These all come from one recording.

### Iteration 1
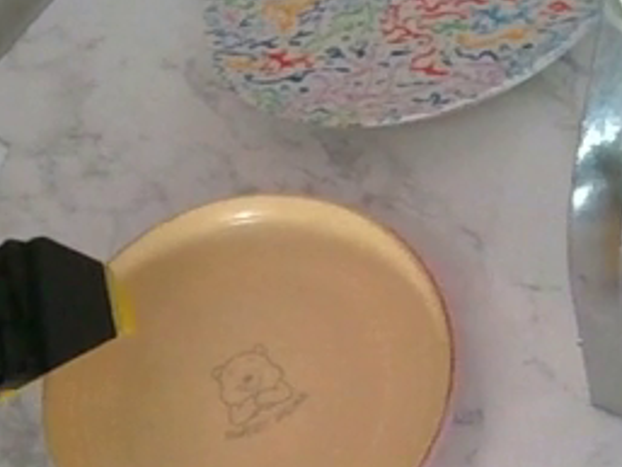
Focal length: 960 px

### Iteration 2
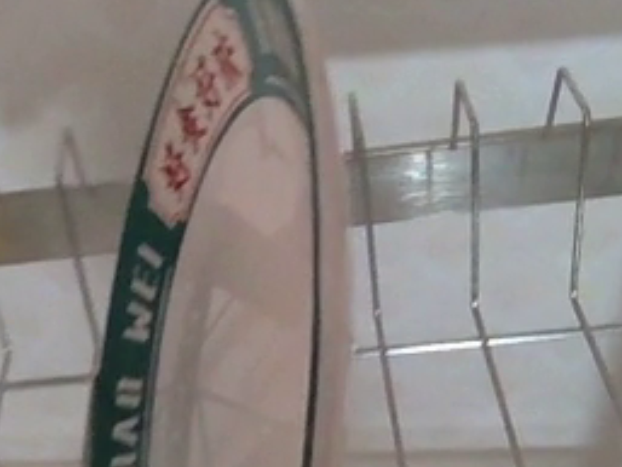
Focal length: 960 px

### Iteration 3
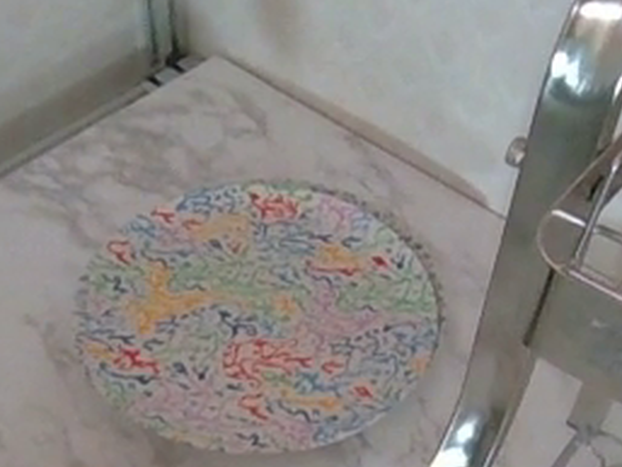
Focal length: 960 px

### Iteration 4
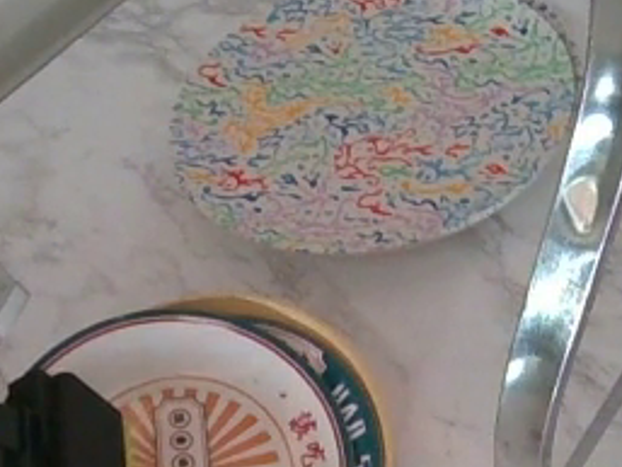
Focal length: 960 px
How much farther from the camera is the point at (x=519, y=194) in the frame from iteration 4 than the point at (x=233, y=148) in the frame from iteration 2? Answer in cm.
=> 34.6
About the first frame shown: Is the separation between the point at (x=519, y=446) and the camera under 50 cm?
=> Yep
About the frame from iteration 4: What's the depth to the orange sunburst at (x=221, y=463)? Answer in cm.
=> 46.8
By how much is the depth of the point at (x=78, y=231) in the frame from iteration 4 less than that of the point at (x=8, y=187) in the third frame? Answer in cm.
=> 15.7
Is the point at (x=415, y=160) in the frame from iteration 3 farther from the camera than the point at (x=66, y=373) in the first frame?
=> Yep
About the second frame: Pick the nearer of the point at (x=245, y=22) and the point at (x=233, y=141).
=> point at (x=245, y=22)
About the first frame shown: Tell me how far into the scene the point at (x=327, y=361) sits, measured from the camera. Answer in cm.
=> 46.0
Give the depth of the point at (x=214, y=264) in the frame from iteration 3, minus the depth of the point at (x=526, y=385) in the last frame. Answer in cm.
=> 36.4
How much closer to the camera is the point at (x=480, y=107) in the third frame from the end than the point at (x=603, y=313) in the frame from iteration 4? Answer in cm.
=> 10.4
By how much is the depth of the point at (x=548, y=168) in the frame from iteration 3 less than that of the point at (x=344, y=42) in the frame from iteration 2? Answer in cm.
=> 12.6
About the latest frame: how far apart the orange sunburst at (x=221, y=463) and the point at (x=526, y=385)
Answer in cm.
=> 18.6
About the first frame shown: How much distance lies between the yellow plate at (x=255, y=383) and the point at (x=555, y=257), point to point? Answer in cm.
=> 15.5
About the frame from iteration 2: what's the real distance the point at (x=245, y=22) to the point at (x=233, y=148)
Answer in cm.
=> 3.8
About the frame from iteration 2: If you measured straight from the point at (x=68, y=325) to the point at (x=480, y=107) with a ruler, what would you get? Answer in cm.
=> 24.2
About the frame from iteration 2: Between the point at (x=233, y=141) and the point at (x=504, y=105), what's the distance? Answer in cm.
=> 21.9
